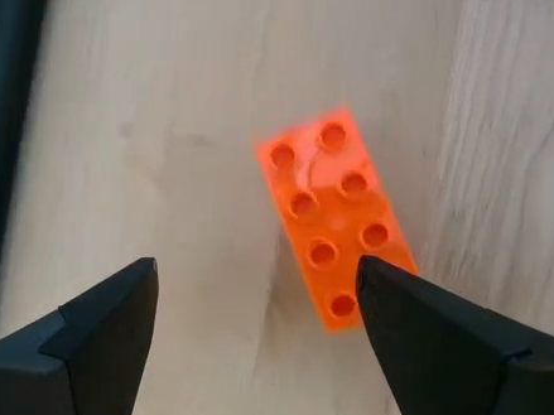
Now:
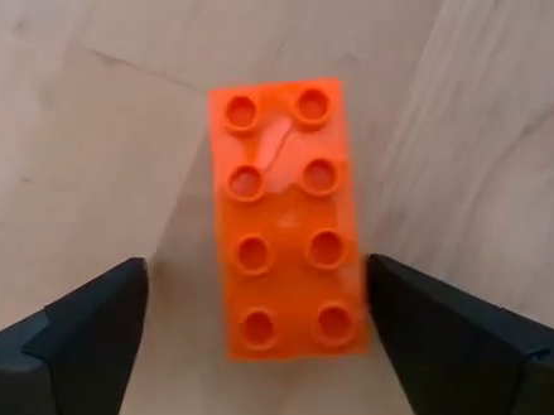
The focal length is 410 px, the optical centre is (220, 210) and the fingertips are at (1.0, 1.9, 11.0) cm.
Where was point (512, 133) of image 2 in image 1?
[544, 128]
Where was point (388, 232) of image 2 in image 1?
[455, 227]
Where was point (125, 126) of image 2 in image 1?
[223, 189]
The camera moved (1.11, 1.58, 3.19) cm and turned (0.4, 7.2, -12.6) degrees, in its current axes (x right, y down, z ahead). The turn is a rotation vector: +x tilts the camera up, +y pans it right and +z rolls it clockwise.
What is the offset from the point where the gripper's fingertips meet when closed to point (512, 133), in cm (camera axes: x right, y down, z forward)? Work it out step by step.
In image 1: (544, 128)
Lens distortion: small
With the camera's turn undone = (544, 128) rotated by (-0.4, -7.2, 12.6) degrees = (476, 199)
Shift in y = 199 - 133 = 66 px
Pixels from centre = 199 - 210 = -11 px
Depth = (focal length * move down - pixels from centre * move ahead) / shift = (410 * 1.58 - (-11) * 3.19) / 66 = (647.8 - (-35.09)) / 66 = 682.89 / 66 = 10.3 cm
Right of the camera = (x - centre x) * depth / focal length = (512 - 220) * 10.3 / 410 = 7.3 cm
Down from the camera = (y - centre y) * depth / focal length = (133 - 210) * 10.3 / 410 = -1.9 cm
From the fingertips = (right, down, depth) - fingertips = (7.3, -1.9, 10.3) - (1.0, 1.9, 11.0) = (6.3, -3.8, -0.7) cm
Between the fingers? no
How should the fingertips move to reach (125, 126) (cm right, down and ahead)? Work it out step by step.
In image 1: (223, 189)
Lens distortion: small
With the camera's turn undone = (223, 189) rotated by (-0.4, -7.2, 12.6) degrees = (176, 187)
Shift in y = 187 - 126 = 61 px
Pixels from centre = 187 - 210 = -23 px
Depth = (focal length * move down - pixels from centre * move ahead) / shift = (410 * 1.58 - (-23) * 3.19) / 61 = (647.8 - (-73.37)) / 61 = 721.17 / 61 = 11.8 cm
Right of the camera = (x - centre x) * depth / focal length = (125 - 220) * 11.8 / 410 = -2.7 cm
Down from the camera = (y - centre y) * depth / focal length = (126 - 210) * 11.8 / 410 = -2.4 cm
From the fingertips = (right, down, depth) - fingertips = (-2.7, -2.4, 11.8) - (1.0, 1.9, 11.0) = (-3.7, -4.3, 0.8) cm
Between the fingers? no
